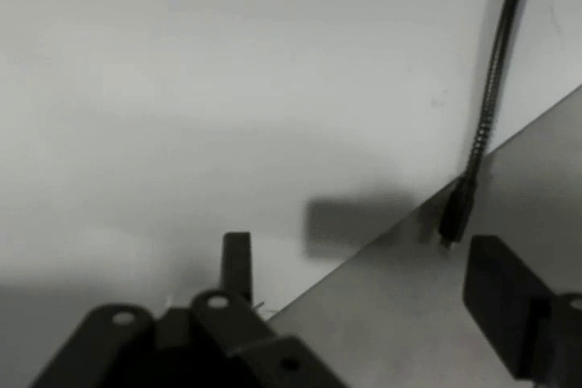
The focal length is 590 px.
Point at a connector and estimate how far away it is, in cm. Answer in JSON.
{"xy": [456, 216], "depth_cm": 18.5}
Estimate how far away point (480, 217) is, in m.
0.188
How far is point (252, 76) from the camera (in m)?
0.182
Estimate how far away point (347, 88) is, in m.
0.181
